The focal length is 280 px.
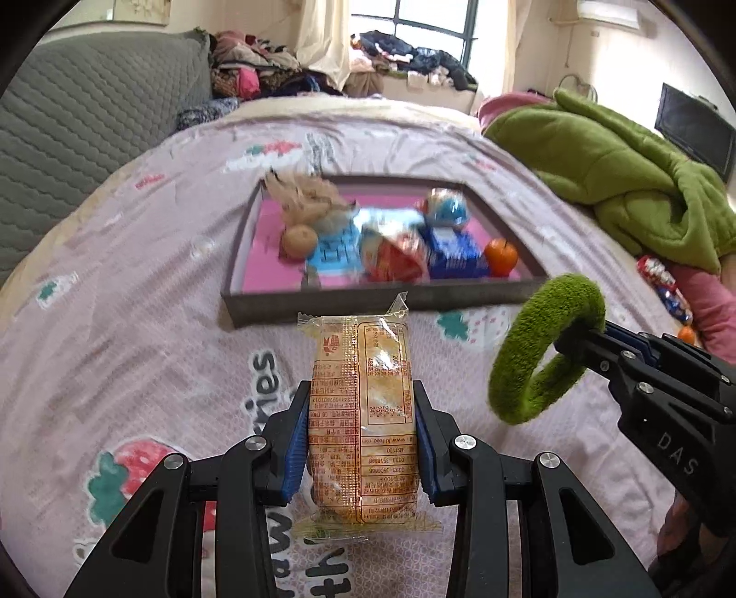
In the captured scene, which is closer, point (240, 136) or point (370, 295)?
point (370, 295)

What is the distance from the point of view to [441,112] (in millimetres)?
1156

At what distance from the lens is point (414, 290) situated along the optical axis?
0.216 meters

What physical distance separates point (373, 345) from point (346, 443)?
0.038 m

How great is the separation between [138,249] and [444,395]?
0.363m

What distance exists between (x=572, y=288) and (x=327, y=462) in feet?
0.385

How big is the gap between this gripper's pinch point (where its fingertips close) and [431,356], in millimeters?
85

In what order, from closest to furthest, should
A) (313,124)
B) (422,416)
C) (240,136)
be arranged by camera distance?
1. (422,416)
2. (240,136)
3. (313,124)

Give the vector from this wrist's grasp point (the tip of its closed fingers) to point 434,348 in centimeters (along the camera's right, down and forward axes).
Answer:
(5.3, -1.0, 7.4)

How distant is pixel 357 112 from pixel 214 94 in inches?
38.24

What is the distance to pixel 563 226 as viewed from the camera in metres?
0.393

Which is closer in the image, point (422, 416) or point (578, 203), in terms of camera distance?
point (422, 416)

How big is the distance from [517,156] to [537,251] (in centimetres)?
51.0

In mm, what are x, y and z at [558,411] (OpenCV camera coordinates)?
(149, 74, 171)

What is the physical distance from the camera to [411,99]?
2.125 meters

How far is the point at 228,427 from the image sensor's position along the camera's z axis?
0.157 metres

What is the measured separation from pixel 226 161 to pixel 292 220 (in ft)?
1.079

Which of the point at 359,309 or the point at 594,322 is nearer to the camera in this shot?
the point at 594,322

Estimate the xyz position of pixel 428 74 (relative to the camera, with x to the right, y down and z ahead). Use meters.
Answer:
(0.622, -2.290, 1.922)

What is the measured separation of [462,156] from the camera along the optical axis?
1.778ft

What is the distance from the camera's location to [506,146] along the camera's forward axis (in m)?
0.637

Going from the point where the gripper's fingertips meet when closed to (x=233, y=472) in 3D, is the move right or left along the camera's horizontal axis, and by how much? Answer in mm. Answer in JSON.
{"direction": "left", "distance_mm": 35}

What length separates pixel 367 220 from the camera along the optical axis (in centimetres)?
32.4

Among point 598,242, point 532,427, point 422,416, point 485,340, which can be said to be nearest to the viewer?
point 422,416

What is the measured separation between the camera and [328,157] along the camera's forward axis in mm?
464

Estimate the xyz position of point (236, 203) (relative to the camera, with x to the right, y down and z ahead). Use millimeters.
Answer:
(-170, -151, 333)

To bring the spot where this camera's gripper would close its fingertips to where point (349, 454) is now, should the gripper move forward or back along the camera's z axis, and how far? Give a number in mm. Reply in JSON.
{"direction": "back", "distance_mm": 43}
